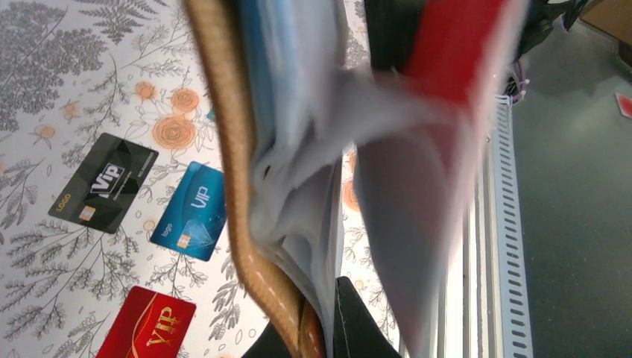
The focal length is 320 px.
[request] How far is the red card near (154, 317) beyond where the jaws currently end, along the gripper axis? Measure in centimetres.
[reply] 11.2 cm.
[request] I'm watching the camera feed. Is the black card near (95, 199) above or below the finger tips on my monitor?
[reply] Above.
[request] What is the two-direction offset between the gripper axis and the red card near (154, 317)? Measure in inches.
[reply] 5.3 in to the left / 5.4 in down.
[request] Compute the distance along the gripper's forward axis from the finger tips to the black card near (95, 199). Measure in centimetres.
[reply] 16.8 cm.
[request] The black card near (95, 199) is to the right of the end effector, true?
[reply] No.
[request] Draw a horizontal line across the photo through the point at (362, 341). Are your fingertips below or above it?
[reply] Above.
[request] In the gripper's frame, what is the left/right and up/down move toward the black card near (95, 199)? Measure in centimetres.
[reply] 19.6 cm to the left / 6.2 cm down.
